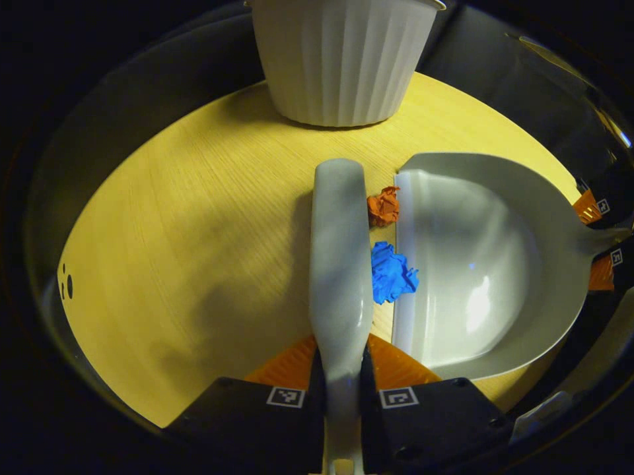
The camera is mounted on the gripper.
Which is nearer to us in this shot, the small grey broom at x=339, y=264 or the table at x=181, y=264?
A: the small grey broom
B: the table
A: the small grey broom
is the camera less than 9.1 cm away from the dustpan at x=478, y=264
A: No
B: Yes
A: No
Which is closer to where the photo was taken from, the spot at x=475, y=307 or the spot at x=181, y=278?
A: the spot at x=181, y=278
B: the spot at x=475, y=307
B: the spot at x=475, y=307
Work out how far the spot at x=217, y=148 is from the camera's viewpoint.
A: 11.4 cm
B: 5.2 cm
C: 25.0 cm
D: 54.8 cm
C: 25.0 cm
